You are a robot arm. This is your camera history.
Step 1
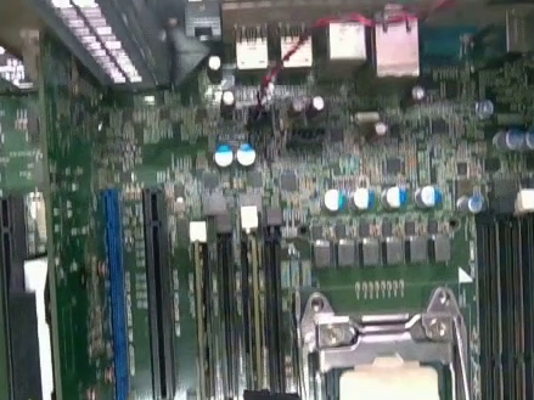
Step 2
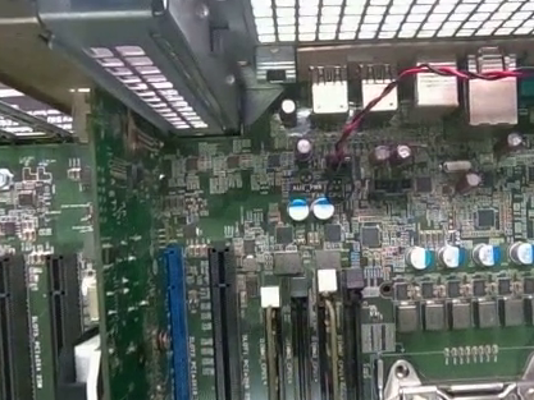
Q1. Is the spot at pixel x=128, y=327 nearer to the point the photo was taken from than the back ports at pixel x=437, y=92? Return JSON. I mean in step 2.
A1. {"value": true}

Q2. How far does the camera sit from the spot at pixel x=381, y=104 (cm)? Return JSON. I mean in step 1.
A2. {"value_cm": 21.5}

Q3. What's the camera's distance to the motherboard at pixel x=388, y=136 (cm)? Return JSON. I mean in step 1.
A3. {"value_cm": 21.2}

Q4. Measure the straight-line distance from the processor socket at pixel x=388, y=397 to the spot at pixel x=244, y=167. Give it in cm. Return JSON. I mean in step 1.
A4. {"value_cm": 11.6}

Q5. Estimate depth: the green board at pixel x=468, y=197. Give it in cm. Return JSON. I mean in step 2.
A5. {"value_cm": 19.4}

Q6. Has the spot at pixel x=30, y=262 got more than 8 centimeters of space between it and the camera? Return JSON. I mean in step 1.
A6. {"value": true}

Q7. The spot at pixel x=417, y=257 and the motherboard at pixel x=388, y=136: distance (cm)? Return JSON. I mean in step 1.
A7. {"value_cm": 5.3}

